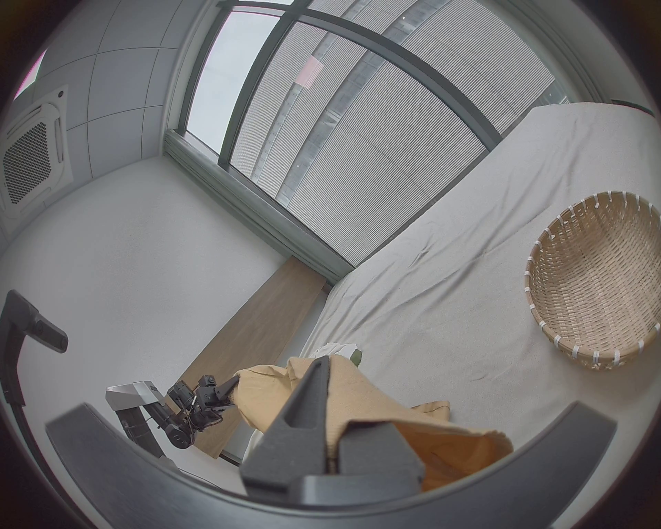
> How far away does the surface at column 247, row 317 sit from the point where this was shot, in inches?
Around 42.5 in.
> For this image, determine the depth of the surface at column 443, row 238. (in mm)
613 mm or so.
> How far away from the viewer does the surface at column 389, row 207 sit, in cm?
118.8 cm.
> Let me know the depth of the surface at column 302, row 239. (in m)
The depth is 1.435 m.
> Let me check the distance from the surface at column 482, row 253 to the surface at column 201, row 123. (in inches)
Roughly 98.8 in in a straight line.
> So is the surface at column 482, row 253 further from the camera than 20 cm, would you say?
yep
